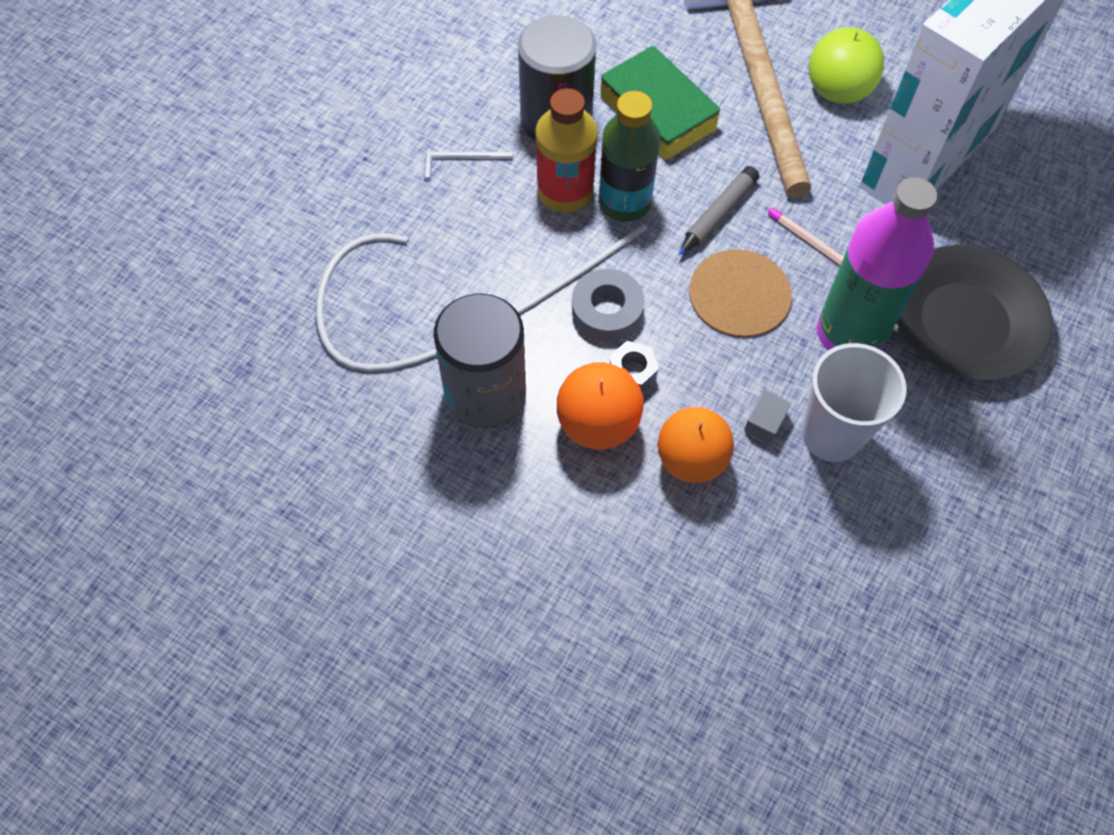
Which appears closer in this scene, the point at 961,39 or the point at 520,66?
the point at 961,39

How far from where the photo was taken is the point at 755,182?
1.083 m

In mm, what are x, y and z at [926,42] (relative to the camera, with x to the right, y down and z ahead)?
(307, -312, 914)

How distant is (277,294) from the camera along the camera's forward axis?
1032 mm

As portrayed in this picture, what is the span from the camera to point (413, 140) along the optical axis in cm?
111.6

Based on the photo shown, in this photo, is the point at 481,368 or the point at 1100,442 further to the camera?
the point at 1100,442

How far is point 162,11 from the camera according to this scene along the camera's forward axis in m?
1.194

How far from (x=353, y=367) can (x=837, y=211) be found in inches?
19.42

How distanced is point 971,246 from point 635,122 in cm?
34.4

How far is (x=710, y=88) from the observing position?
115.0 cm

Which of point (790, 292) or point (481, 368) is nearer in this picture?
point (481, 368)

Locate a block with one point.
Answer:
[767,417]

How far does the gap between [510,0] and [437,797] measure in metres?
0.832

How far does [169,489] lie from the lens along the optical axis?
3.095ft

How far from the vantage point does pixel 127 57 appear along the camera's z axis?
3.816ft

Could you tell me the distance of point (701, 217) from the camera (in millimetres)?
1056

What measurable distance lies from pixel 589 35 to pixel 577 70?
0.040 meters

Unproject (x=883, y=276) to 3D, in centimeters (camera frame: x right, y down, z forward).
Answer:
(26.2, -11.4, 88.5)
